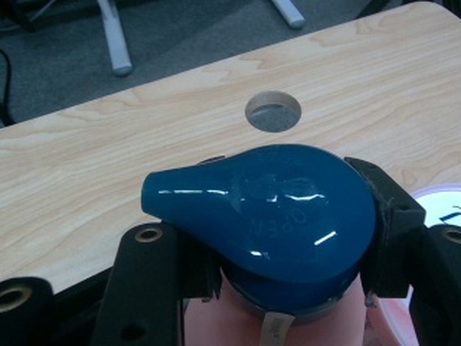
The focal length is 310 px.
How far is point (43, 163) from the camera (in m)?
0.256
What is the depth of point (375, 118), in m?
0.272
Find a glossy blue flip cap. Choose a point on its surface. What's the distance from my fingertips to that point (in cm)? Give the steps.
Where the fingertips would meet: at (281, 194), depth ≈ 11.4 cm
Glossy blue flip cap: at (274, 203), depth ≈ 7.5 cm
Forward = object depth - fingertip depth = 7.5 - 11.4 = -3.9 cm
Right of the fingertips ≈ -0.5 cm
Down from the fingertips ≈ 0.0 cm
Total distance = √(forward² + right² + down²) = √((-3.9)² + (-0.5)² + 0.0²) = 3.9 cm
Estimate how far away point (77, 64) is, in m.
1.284
